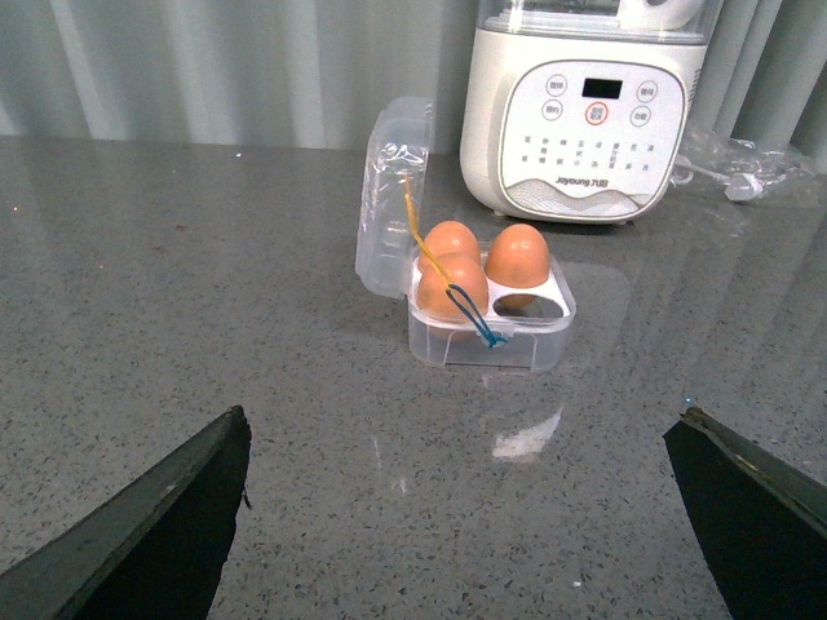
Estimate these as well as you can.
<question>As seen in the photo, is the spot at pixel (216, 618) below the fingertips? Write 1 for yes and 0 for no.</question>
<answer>1</answer>
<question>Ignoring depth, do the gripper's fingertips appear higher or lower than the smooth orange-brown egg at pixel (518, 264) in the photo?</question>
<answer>lower</answer>
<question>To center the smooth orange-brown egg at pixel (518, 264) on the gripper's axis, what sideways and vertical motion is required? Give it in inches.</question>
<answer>right 2.3 inches, then down 2.5 inches</answer>
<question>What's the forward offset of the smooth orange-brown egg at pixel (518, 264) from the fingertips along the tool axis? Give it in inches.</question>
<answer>8.8 inches</answer>
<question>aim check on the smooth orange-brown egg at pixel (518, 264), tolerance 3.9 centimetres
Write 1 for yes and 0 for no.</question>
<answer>0</answer>
